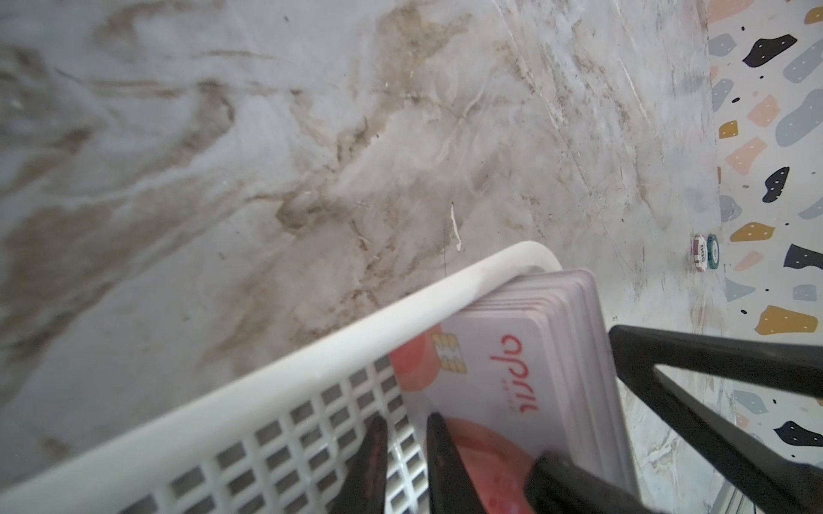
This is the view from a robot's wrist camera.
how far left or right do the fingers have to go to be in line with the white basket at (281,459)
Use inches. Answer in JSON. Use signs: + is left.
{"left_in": 1.4}
